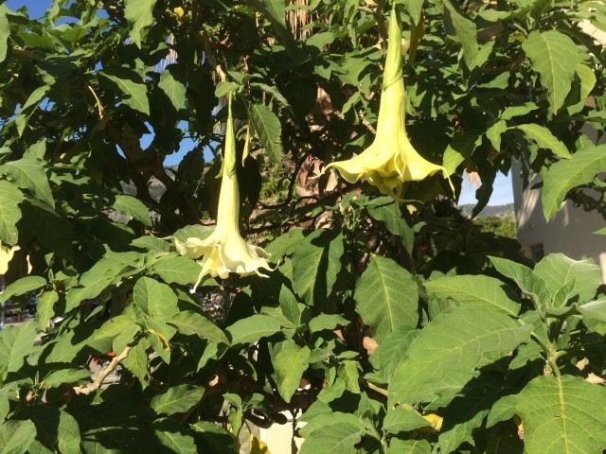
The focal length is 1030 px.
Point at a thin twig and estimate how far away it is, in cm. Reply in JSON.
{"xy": [104, 373], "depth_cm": 158.1}
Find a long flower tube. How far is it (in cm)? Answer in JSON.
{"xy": [227, 229], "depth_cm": 142.6}
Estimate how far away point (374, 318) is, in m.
1.598
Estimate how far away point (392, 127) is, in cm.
129.5
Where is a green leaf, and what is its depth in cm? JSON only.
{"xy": [453, 351], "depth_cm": 116.9}
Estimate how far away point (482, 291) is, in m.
1.304
